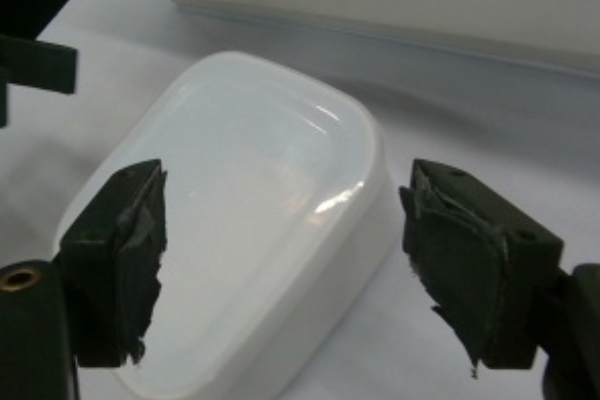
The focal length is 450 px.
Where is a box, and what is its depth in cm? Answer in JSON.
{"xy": [243, 229], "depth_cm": 15.1}
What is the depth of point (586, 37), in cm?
17.8
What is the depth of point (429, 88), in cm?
21.8
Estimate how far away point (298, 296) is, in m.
0.139
